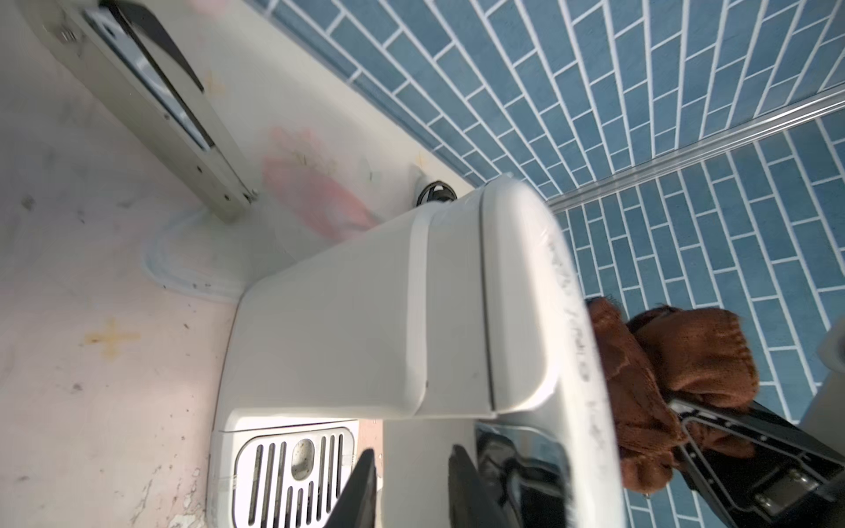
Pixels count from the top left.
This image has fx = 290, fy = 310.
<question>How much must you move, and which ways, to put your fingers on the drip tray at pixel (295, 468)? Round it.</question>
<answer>left 4 inches, down 6 inches and forward 4 inches</answer>
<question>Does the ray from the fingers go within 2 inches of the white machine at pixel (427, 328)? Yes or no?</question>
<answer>yes</answer>
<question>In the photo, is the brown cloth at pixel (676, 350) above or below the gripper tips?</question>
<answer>above</answer>
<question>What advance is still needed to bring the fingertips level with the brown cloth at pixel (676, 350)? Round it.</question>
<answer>3 inches</answer>
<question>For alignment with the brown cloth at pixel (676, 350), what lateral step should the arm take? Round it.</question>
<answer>right 6 inches</answer>
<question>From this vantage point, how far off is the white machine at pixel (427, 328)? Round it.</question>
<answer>5 inches</answer>
